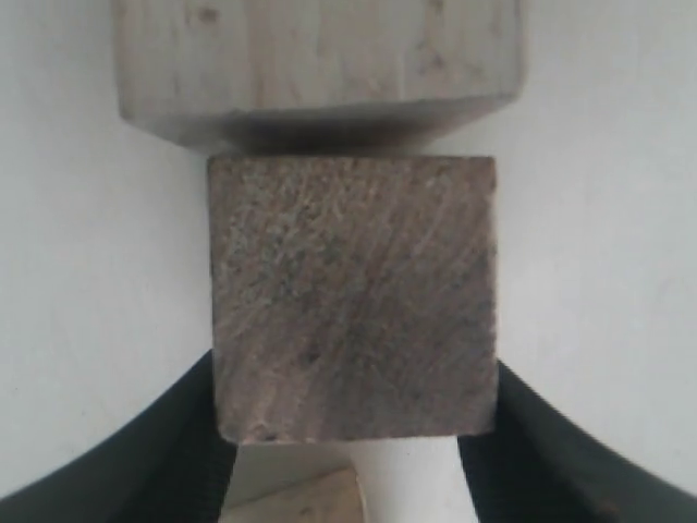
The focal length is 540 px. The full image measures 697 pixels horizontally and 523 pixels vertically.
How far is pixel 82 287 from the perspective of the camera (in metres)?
0.132

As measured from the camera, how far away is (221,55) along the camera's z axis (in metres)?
0.070

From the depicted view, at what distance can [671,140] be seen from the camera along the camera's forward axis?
0.137 meters

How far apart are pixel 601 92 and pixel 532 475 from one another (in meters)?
0.098

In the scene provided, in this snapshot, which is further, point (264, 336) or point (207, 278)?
point (207, 278)

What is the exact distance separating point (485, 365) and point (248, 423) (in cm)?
3.9

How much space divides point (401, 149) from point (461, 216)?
0.052m

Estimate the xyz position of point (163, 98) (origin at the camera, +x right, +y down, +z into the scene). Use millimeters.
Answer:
(-24, -18, 70)

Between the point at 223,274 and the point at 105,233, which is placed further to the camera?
the point at 105,233

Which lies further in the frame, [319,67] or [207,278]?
[207,278]

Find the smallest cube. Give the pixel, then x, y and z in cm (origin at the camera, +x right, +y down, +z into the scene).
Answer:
(294, 506), at (-0.6, 3.1, 6.3)

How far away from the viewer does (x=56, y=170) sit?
129mm

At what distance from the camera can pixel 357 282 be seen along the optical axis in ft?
0.280

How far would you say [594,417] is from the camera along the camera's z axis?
143mm

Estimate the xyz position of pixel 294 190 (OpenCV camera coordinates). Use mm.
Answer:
(-8, -8, 84)

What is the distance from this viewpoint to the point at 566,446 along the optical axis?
77 mm

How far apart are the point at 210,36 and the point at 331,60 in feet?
0.052

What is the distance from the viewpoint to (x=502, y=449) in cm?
9.0
